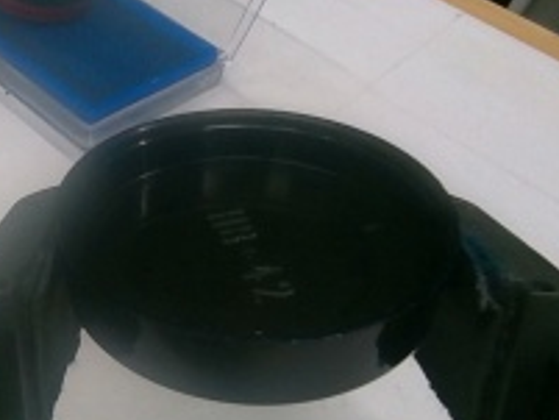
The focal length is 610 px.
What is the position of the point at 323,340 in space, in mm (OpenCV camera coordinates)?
(5, 17, 78)

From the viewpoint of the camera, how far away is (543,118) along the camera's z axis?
36.0 centimetres

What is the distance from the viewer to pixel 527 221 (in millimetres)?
288

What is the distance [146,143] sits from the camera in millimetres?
122

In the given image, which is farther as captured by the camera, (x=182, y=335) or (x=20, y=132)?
(x=20, y=132)

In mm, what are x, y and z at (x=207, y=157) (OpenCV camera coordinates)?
(-16, -12, 132)

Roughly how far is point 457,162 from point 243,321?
235 millimetres

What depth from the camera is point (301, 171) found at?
0.436ft

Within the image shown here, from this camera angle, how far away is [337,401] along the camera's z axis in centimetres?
19.2

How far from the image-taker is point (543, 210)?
0.976 feet

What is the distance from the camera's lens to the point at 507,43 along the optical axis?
0.419 m

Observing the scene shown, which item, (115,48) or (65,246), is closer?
(65,246)

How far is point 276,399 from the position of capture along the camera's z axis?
3.21 inches

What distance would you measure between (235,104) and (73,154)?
0.279 feet

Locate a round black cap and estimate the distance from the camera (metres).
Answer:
[257, 251], 0.111 metres

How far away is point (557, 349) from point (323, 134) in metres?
0.064

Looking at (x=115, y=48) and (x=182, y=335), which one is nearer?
(x=182, y=335)
